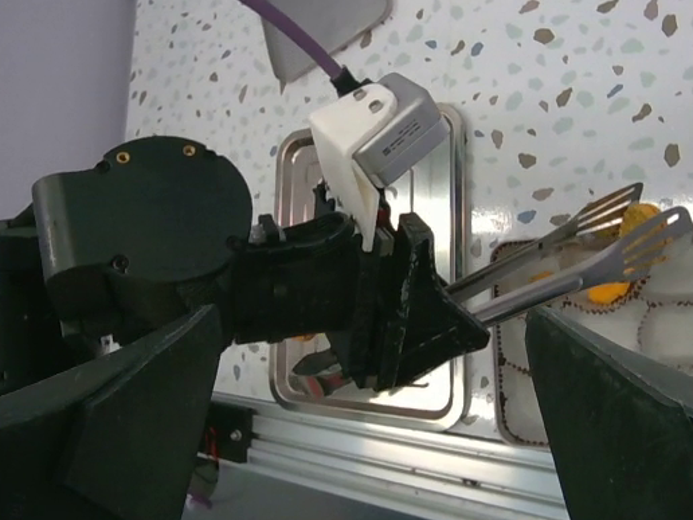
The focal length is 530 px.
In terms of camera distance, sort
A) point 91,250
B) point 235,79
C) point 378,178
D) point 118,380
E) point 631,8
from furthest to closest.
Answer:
1. point 235,79
2. point 631,8
3. point 378,178
4. point 91,250
5. point 118,380

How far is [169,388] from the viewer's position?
4.54 inches

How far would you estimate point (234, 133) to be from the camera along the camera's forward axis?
2.490 ft

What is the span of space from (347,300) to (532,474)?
0.33 meters

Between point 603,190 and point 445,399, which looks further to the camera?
point 445,399

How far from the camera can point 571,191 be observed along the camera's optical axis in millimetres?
487

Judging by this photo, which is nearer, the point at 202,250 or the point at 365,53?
the point at 202,250

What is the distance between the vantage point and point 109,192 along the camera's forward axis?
17.7 centimetres

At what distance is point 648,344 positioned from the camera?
0.41 metres

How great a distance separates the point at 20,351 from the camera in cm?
20.7

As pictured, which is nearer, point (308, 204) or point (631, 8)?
point (631, 8)

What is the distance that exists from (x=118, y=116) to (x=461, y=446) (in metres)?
0.80

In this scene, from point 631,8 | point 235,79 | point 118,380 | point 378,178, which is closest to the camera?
point 118,380

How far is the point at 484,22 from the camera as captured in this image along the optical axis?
0.55m

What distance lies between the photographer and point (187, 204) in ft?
0.60

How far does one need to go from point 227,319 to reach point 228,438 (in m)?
0.53

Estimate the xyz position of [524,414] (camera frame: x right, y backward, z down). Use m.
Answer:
(0.162, -0.470, 0.140)

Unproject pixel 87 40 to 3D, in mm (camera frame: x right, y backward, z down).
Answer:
(-442, -921, -375)

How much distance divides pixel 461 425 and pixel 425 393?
0.05 m

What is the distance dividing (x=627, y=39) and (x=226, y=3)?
575 mm

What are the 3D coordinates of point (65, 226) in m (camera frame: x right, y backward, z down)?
(-0.088, -0.170, -0.011)

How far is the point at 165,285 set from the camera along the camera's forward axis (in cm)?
17.3

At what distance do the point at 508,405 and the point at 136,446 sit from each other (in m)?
0.43
